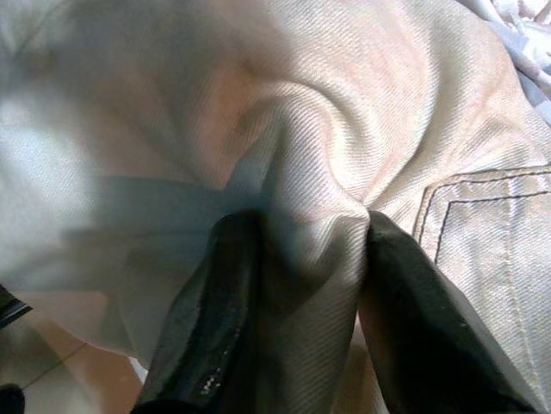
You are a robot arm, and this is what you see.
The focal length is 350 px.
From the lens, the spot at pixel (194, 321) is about 6 centimeters away.
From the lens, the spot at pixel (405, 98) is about 10 centimeters away.
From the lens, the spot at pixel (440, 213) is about 10 centimeters away.
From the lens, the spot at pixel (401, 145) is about 10 centimeters away.
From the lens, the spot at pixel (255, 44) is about 8 centimeters away.
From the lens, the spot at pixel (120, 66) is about 9 centimeters away.
